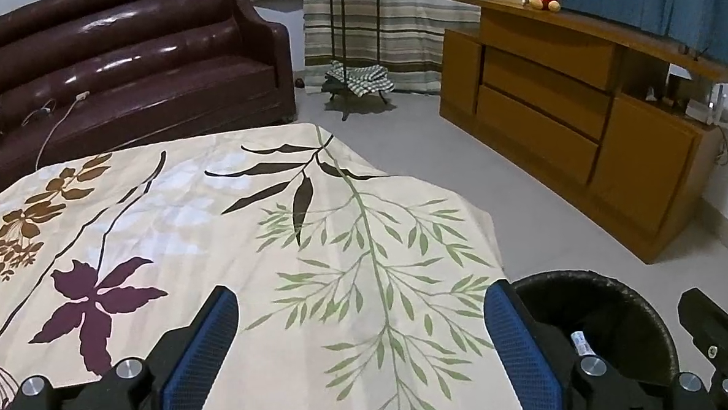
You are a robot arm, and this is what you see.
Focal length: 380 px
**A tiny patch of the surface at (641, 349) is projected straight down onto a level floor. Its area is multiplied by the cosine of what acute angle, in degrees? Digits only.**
80

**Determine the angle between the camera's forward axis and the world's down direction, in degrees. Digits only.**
54

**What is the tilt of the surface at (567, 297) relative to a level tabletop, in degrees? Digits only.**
73

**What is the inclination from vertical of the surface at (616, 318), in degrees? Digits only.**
10

